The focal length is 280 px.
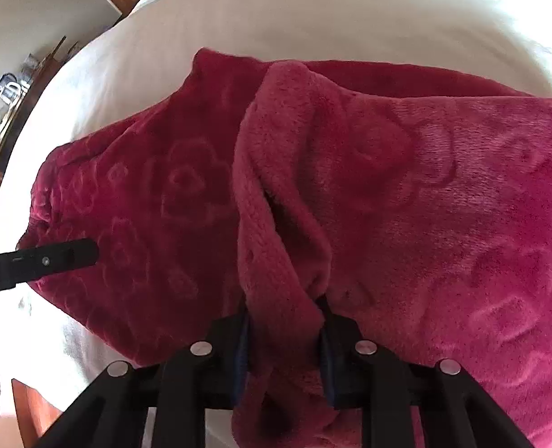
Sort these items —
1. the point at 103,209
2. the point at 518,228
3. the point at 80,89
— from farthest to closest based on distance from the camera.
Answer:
the point at 80,89, the point at 103,209, the point at 518,228

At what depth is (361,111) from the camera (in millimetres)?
131

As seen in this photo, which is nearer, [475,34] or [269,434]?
[269,434]

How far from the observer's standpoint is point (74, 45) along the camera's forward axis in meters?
1.739

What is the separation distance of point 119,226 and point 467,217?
261 millimetres

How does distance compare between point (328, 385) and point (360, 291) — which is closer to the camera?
point (328, 385)

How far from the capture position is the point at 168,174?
206 millimetres

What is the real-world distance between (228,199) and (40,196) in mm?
303

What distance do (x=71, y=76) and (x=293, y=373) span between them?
62.1 cm

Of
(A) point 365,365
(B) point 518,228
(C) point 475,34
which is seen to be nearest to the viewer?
(A) point 365,365

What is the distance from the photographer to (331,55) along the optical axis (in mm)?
193

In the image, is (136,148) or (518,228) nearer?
(518,228)

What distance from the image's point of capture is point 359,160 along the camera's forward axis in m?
0.129

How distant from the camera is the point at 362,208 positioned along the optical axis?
0.428ft

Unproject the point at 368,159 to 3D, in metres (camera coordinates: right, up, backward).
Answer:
(0.044, 0.031, -0.128)

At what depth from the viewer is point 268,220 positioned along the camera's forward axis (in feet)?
0.361

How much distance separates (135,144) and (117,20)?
379.0 cm

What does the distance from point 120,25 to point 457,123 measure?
1.854 feet

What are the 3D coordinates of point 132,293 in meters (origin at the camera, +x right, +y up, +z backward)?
(-0.121, -0.058, -0.209)

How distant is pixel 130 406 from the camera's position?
0.058 m

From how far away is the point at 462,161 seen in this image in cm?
11.3

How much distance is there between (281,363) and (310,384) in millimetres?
17

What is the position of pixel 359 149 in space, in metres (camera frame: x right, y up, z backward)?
(0.040, 0.036, -0.129)
